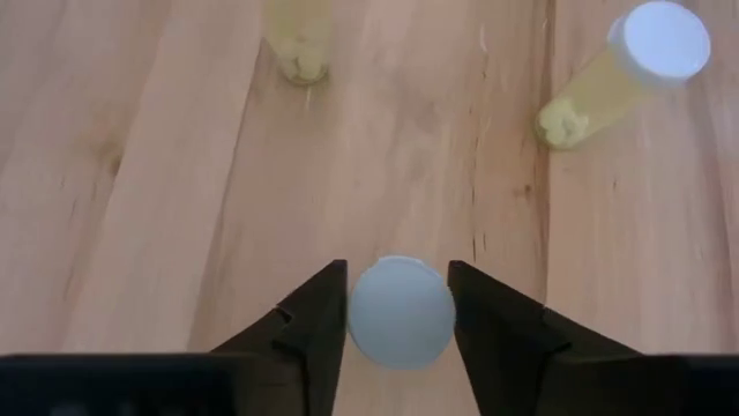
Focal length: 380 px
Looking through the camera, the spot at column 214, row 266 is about 157 millimetres away.
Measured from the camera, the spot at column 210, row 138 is 171 millimetres away.
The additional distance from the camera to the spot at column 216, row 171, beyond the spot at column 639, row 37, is 56 millimetres.
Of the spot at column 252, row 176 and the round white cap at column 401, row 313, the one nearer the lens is the round white cap at column 401, row 313.
